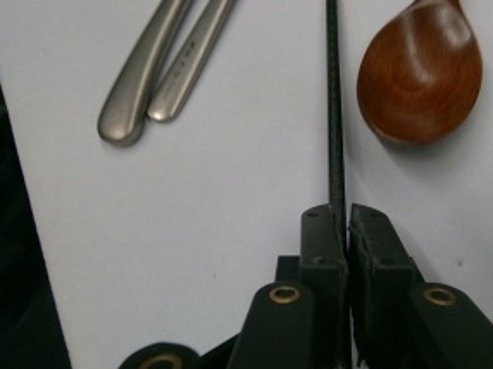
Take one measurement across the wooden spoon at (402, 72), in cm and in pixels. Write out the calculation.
Real span ~ 4.0 cm
Opposite edges: (359, 72), (481, 72)
Apparent span = 481 - 359 = 122 px
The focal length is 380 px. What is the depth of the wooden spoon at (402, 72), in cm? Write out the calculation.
Depth = focal length * real span / apparent span = 380 * 4.0 / 122 = 12.5 cm
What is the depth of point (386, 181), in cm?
12.5
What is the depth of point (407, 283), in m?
0.069
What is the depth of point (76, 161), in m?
0.143
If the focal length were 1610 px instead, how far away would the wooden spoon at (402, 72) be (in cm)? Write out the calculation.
Depth = focal length * real span / apparent span = 1610 * 4.0 / 122 = 52.8 cm
